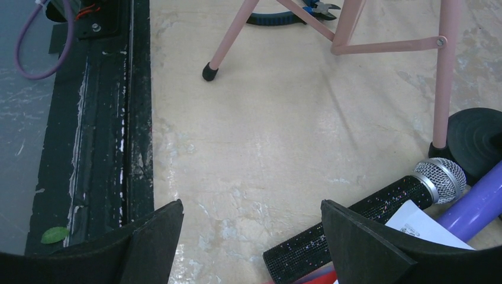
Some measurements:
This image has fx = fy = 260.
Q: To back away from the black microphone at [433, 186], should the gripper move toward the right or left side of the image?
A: left
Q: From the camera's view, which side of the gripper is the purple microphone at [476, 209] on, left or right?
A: right
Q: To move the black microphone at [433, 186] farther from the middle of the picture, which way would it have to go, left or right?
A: right
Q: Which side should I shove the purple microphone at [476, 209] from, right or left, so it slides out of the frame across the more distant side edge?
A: right
